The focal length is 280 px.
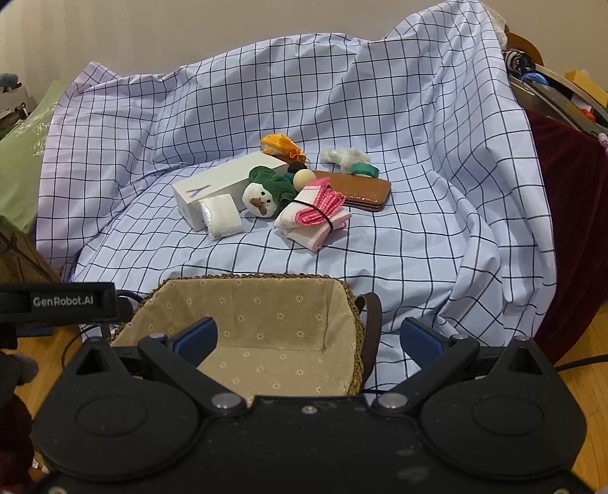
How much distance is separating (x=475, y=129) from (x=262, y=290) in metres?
0.38

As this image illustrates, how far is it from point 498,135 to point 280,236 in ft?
1.07

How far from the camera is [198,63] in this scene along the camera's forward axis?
53.0cm

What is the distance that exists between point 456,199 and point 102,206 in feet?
2.03

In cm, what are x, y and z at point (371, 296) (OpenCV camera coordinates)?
(5.0, 4.1, 23.6)

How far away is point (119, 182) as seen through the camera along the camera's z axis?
1.581ft

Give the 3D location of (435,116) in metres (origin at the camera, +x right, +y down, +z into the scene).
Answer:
(0.244, -0.261, 0.478)

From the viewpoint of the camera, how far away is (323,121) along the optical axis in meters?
0.57

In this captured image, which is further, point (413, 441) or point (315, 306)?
point (315, 306)

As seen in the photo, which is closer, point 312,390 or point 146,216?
point 312,390

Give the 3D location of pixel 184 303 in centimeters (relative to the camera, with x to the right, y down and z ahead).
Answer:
(-16.2, 6.9, 33.2)

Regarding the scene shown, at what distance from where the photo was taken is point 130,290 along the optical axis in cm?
33.0

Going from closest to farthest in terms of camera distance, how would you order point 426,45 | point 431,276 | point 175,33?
1. point 431,276
2. point 426,45
3. point 175,33

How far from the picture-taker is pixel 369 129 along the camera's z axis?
0.56 meters

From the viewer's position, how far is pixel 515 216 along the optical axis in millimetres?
303

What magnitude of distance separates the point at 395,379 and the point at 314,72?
588mm

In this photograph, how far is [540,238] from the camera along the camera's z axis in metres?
0.24

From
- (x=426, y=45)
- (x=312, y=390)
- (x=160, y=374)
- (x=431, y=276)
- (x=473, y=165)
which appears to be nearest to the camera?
(x=160, y=374)

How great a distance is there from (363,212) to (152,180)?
475 millimetres

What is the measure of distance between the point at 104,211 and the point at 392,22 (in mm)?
739

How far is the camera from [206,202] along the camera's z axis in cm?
37.7

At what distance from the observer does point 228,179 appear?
0.42 m
